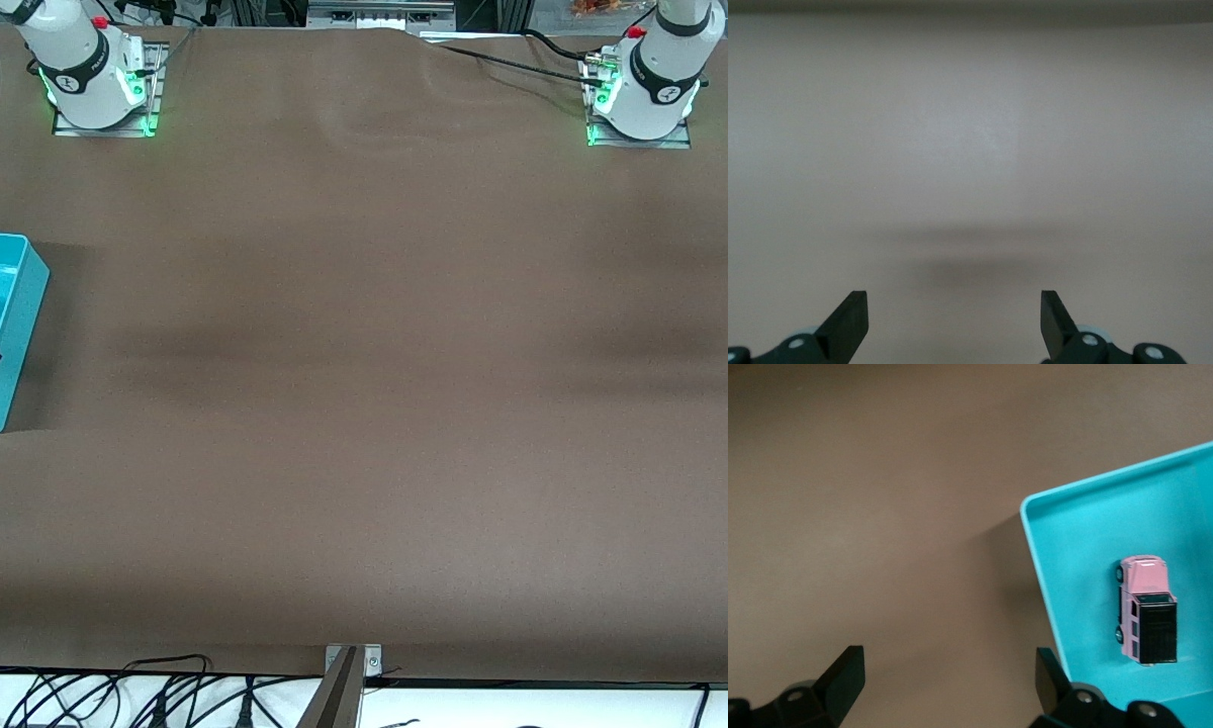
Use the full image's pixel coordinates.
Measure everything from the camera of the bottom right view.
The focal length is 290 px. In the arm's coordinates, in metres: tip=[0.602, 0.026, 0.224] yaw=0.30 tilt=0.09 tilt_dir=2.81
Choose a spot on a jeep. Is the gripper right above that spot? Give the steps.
Jeep: pixel (1147, 607)
Going straight down, the gripper lands at: (975, 581)
Offset right in the picture ≈ 0.198 m
Offset up in the picture ≈ -0.023 m
Picture right, in the arm's axes = (cos(yaw), sin(yaw)) = (cos(0.30), sin(0.30)) = (0.955, 0.296)
Picture up, in the arm's axes = (-sin(yaw), cos(yaw)) = (-0.296, 0.955)
Move = offset right × picture right + offset up × picture up = 0.198 × (0.955, 0.296) + (-0.023) × (-0.296, 0.955) = (0.196, 0.037) m
Goal = tip + move = (0.602, 0.026) + (0.196, 0.037) = (0.798, 0.063) m
Length of the move = √(0.196² + 0.037²) = 0.199 m
Lined up (within 0.02 m)? 0.199 ≥ 0.02, so no
